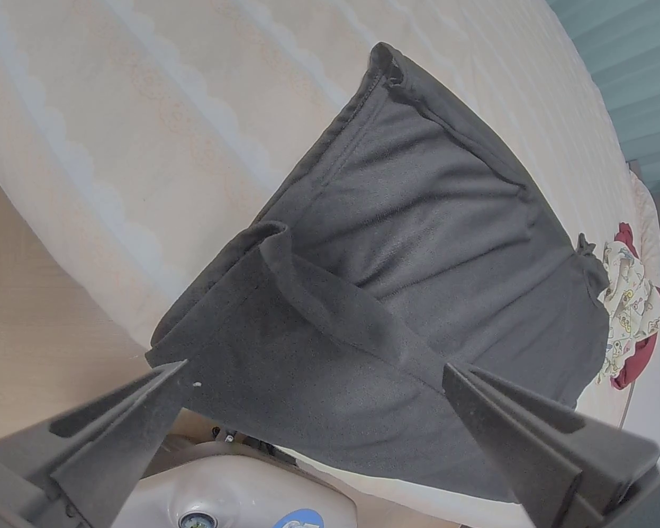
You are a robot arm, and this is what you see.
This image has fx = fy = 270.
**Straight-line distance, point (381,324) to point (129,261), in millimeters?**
roughly 142 millimeters

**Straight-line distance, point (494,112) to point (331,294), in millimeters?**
roughly 291 millimeters

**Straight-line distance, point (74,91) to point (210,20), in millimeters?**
roughly 97 millimeters

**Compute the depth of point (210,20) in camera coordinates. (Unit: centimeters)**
Depth: 13.0 centimeters.

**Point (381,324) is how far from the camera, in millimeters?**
The depth is 162 millimeters.

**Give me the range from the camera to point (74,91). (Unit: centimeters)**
9.7 centimeters, roughly.

